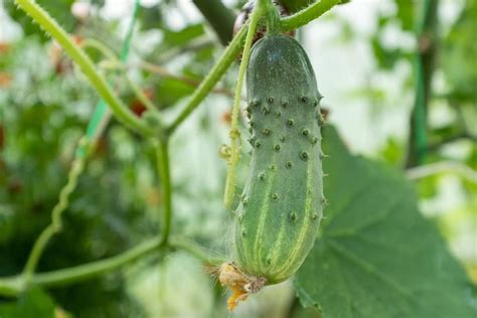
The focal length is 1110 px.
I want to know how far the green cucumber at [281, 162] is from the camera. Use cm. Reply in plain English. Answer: Estimated at 46 centimetres.
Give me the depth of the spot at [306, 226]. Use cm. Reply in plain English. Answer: I'd estimate 45 centimetres.
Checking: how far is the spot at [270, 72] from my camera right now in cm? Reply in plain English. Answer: Roughly 48 centimetres from the viewpoint.
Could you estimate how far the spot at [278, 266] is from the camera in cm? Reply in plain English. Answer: Approximately 45 centimetres.
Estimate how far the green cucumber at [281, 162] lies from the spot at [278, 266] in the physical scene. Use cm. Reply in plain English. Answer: Best guess: 4 centimetres.
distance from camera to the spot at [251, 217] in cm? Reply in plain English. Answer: It's 46 centimetres away.
